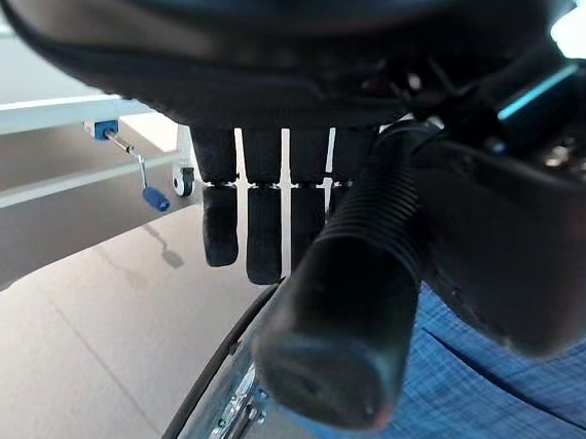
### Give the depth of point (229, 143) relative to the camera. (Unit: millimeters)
129

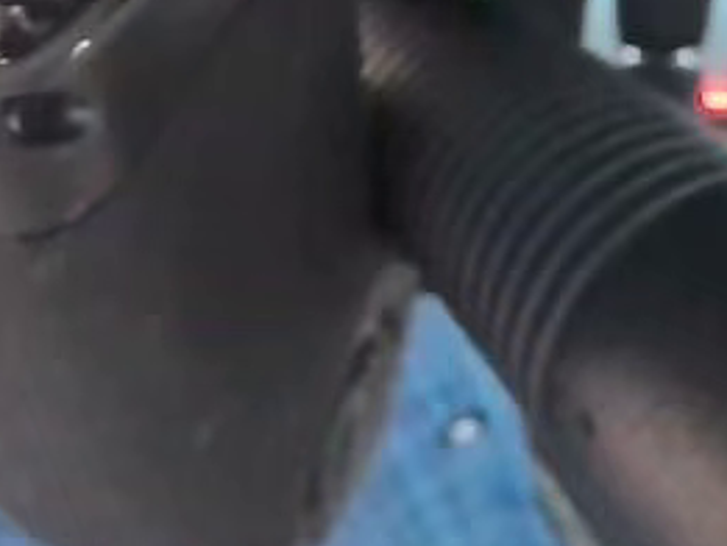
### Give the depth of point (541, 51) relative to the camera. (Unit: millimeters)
69

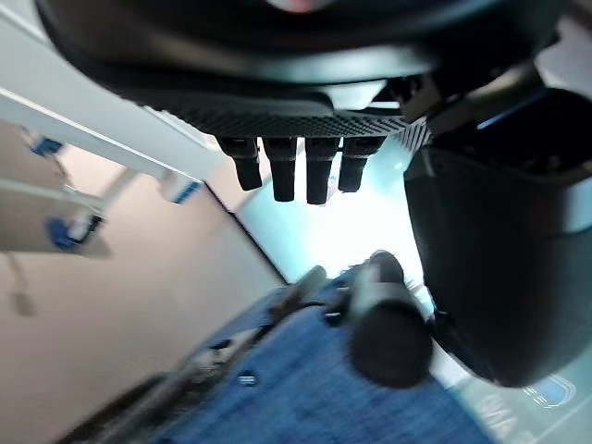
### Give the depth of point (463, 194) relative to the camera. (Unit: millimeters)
69

